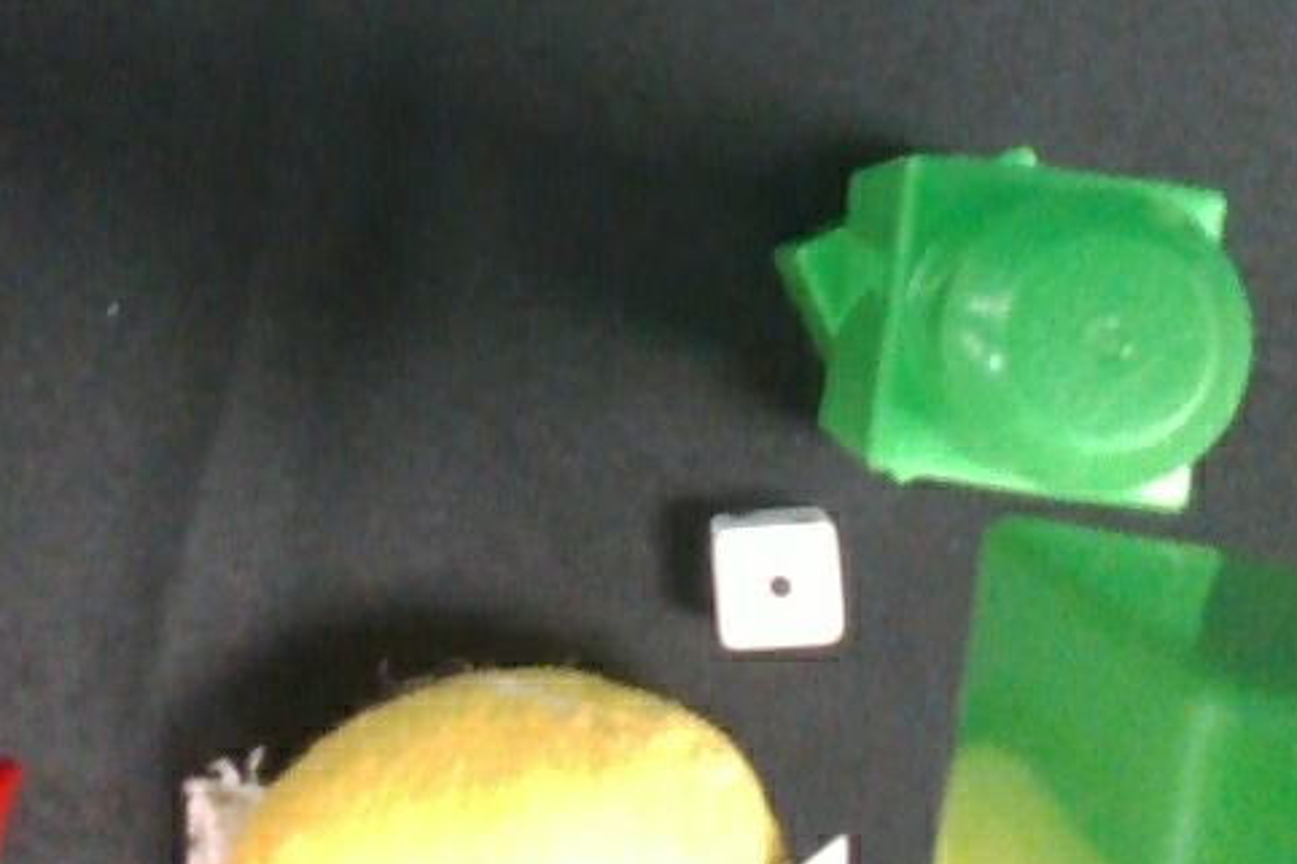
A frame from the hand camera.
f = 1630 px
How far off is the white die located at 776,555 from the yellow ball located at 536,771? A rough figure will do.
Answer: About 0.05 meters.
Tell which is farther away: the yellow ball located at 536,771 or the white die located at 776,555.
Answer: The white die.
